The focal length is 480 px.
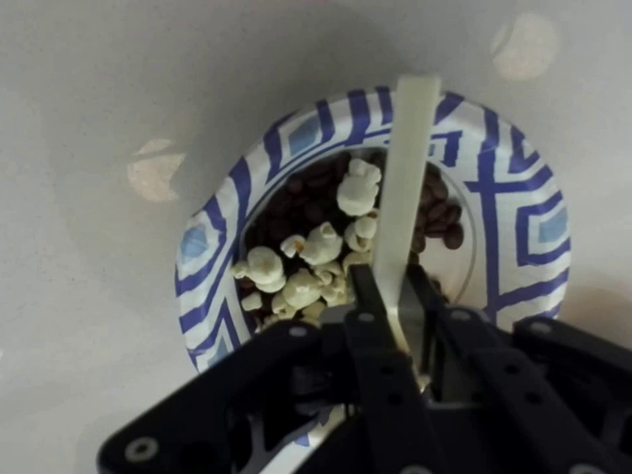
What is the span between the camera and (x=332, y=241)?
182 millimetres

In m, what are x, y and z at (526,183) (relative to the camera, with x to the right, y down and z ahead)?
(0.073, -0.019, 0.171)

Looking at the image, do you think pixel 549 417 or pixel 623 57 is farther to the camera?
pixel 623 57

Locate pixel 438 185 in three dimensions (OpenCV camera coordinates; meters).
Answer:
(0.049, -0.021, 0.196)

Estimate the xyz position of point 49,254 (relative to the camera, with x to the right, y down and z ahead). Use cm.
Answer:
(-10.6, 0.7, 19.0)

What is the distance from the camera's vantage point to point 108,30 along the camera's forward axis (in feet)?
0.542

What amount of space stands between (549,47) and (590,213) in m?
0.078

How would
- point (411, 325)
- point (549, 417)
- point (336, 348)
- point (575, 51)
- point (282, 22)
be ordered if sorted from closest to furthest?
point (549, 417)
point (336, 348)
point (411, 325)
point (282, 22)
point (575, 51)

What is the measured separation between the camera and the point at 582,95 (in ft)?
0.662

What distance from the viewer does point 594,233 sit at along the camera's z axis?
228 millimetres

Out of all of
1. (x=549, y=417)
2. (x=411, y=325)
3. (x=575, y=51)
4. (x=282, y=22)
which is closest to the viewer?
(x=549, y=417)

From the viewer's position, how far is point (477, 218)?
201 millimetres

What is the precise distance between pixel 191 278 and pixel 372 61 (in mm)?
104

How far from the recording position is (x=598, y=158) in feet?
0.701

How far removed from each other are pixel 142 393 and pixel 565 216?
0.193m

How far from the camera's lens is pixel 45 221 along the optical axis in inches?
7.28

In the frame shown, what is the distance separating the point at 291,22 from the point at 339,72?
0.98 inches

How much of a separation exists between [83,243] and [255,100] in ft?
0.292

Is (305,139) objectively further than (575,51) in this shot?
No

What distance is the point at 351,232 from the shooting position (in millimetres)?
185

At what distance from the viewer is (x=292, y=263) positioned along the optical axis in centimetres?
19.0

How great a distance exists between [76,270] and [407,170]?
0.139m

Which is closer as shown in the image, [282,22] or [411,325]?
[411,325]
